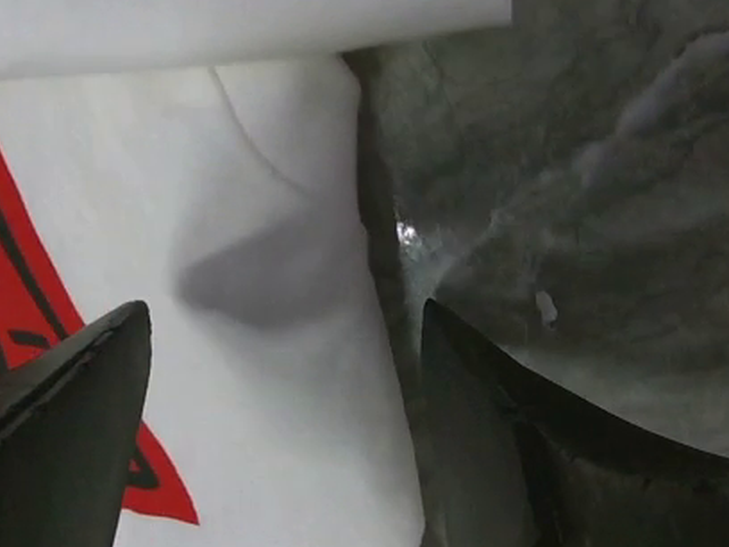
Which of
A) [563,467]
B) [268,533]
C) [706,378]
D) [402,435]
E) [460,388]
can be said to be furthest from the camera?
[268,533]

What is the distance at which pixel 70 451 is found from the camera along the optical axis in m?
0.099

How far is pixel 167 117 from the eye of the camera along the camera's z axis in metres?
0.143

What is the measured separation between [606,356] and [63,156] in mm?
129

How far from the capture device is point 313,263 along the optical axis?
15.4cm

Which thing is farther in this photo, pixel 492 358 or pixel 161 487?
pixel 161 487

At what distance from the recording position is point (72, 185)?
16.5 centimetres

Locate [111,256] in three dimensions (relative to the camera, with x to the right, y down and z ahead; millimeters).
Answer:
(-62, -4, 169)

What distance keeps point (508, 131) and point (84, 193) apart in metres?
0.100

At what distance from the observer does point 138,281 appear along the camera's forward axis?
169mm

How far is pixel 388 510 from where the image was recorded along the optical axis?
17.8 centimetres

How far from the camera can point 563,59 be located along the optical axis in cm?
12.1

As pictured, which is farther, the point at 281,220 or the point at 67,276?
the point at 67,276

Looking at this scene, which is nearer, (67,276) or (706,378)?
(706,378)

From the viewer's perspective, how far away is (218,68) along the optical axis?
132 millimetres

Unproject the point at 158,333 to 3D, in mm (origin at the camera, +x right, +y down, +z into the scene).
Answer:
(-52, 15, 174)

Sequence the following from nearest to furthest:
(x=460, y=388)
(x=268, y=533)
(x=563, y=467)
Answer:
(x=563, y=467) → (x=460, y=388) → (x=268, y=533)

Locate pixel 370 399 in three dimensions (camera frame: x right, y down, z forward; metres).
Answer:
(0.001, 0.029, 0.168)

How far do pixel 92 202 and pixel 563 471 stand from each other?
0.429 feet

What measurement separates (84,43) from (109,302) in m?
0.070

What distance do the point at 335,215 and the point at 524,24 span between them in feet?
0.171

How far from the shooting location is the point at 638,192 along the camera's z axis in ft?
0.421

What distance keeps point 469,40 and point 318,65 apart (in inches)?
1.08
